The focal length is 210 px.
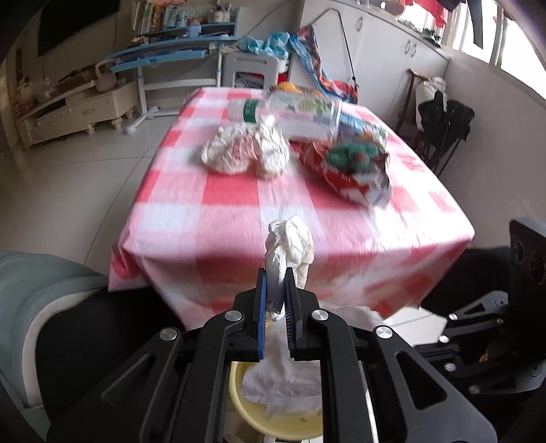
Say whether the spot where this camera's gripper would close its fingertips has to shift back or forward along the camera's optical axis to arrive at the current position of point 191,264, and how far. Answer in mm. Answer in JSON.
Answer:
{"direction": "forward", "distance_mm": 36}

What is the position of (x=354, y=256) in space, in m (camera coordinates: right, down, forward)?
(0.078, 0.033, 0.187)

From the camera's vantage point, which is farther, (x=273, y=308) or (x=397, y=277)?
(x=397, y=277)

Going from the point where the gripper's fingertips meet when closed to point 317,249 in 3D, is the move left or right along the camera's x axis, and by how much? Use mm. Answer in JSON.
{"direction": "right", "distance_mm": 40}

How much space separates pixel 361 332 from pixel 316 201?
167 mm

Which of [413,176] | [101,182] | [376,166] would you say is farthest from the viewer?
[101,182]

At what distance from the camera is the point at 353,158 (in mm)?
209

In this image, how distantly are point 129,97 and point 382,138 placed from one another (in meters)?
1.636

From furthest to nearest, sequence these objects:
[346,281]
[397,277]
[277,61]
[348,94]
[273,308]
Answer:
[348,94], [277,61], [397,277], [346,281], [273,308]

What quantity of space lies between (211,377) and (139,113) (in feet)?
5.914

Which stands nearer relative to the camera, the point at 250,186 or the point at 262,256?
the point at 262,256

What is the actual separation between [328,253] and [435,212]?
216 millimetres

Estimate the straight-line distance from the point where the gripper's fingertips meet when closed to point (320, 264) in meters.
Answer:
0.070

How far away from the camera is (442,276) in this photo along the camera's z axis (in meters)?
0.288

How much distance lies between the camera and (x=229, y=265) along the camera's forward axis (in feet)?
0.568

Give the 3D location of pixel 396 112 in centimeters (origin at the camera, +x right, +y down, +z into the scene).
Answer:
(98.1, -86.3, 128.3)

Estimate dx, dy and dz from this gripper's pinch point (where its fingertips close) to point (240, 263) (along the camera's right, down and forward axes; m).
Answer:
(-0.026, 0.000, 0.042)

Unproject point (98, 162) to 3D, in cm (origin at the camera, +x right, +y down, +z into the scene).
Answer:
(-101.3, -34.7, 88.3)

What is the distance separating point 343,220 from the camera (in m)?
0.211

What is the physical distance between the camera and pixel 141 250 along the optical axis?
0.154 metres

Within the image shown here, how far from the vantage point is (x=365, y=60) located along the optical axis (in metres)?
1.002

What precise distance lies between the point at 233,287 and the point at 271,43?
1.348 meters

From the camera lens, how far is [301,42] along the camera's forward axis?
0.921m

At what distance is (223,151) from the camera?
22.2 cm

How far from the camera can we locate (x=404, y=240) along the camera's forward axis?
0.204 meters

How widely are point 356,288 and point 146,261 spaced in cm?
25.2

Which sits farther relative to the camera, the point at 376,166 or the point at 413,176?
the point at 413,176
